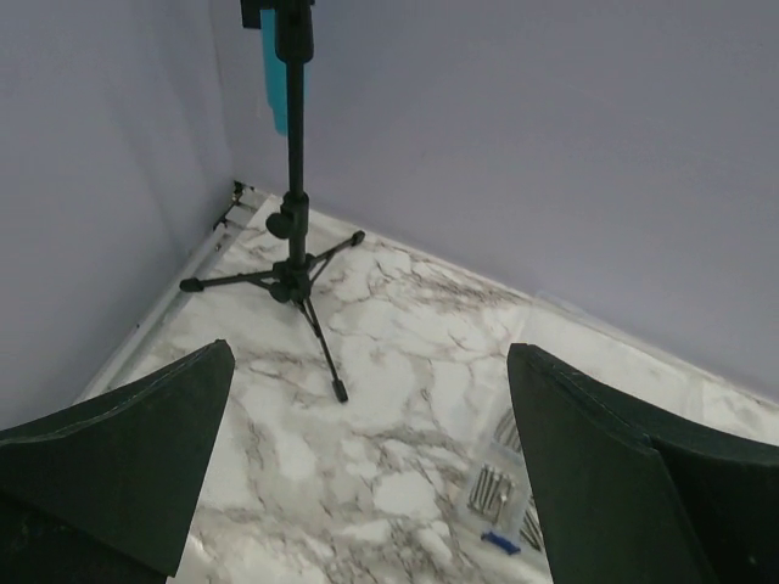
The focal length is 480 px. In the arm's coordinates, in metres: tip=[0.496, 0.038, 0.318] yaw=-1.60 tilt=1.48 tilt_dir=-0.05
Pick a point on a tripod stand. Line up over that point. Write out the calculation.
Tripod stand: pixel (290, 279)
Going straight down, the gripper lands at: (311, 520)
Offset right in the image: about -0.041 m
Offset up in the image: about 0.186 m
Image right, in the arm's axes = (cos(yaw), sin(yaw)) = (cos(-1.60), sin(-1.60)) = (-0.029, -1.000)
Image up, in the arm's axes = (-sin(yaw), cos(yaw)) = (1.000, -0.029)
Move = offset right * image right + offset up * image up = -0.041 * (-0.029, -1.000) + 0.186 * (1.000, -0.029) = (0.187, 0.036) m
New position = tip + move = (0.496, 0.038) + (0.187, 0.036) = (0.683, 0.074) m
Length of the move = sqrt(0.187^2 + 0.036^2) = 0.190 m
Lined up before moving (within 0.02 m)? 0.190 >= 0.02, so no
